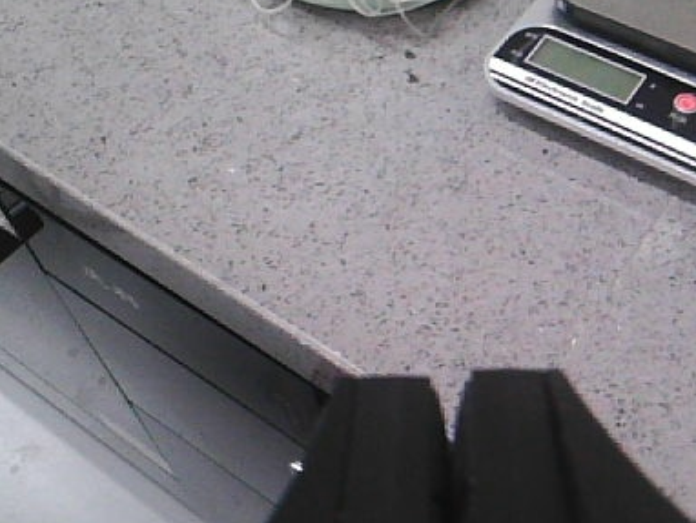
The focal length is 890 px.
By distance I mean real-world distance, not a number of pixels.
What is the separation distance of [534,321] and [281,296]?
107 millimetres

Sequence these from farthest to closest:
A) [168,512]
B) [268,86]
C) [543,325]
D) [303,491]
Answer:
[168,512] → [268,86] → [543,325] → [303,491]

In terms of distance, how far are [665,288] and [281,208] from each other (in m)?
0.17

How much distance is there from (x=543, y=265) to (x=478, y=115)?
9.2 cm

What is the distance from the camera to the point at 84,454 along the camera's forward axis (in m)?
1.26

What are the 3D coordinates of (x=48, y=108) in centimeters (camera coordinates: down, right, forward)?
(-7.7, -14.8, 45.9)

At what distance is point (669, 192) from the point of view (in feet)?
1.30

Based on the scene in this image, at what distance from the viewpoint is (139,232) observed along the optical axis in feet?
1.35

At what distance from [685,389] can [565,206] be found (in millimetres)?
97

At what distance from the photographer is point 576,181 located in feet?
1.33

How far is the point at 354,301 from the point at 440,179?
0.247ft

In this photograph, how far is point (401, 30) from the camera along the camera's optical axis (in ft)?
1.55

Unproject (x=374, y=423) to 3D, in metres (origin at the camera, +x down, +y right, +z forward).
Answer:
(0.018, 0.003, 0.101)

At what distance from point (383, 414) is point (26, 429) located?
1.28 m

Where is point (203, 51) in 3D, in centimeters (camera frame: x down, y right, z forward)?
(-11.0, -7.6, 47.4)

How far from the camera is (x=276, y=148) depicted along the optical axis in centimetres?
43.2

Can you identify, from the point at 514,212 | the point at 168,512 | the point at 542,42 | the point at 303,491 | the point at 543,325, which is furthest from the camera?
the point at 168,512

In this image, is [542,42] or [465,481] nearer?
[465,481]

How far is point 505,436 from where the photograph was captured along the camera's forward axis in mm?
99

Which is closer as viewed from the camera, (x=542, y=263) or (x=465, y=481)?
(x=465, y=481)

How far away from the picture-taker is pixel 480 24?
0.47 meters

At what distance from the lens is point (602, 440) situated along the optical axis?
95 millimetres

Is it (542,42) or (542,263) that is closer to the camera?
(542,263)
